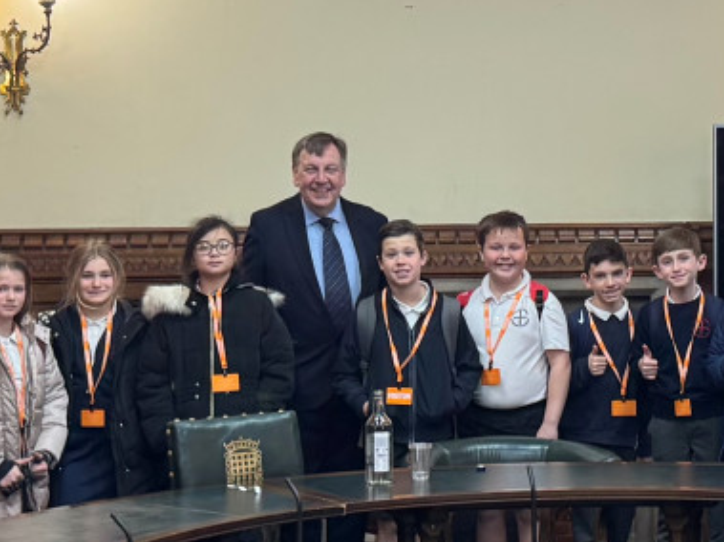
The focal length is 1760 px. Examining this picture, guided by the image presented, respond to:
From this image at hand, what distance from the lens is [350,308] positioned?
6712 millimetres

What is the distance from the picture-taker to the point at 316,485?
5.36 m

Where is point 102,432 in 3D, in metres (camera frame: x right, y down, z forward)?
(-0.95, 0.59, 6.35)

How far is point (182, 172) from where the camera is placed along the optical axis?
27.1 ft

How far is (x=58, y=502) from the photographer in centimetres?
632

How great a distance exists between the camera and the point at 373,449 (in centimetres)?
539

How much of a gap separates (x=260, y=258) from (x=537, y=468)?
1.61 meters

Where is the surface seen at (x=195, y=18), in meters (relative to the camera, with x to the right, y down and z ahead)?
(-0.78, -1.18, 8.27)

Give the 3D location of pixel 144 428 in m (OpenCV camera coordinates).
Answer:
(-0.78, 0.57, 6.29)

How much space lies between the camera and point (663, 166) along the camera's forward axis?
27.7 feet

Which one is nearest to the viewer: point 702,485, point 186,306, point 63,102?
point 702,485

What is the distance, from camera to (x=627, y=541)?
7.13 metres

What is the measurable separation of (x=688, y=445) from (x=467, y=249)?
1971 mm

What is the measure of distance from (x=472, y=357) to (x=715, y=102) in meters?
2.57

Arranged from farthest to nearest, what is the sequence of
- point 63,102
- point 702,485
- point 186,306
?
point 63,102 → point 186,306 → point 702,485

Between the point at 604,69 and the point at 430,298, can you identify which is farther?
the point at 604,69

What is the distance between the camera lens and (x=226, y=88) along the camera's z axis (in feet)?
27.1

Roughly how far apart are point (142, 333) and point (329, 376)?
781 millimetres

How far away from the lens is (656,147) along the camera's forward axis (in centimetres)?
843

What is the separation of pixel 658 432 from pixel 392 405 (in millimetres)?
1066

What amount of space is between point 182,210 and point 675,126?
7.76 feet

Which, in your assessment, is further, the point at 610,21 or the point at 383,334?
the point at 610,21

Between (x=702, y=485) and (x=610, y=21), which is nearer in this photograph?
(x=702, y=485)
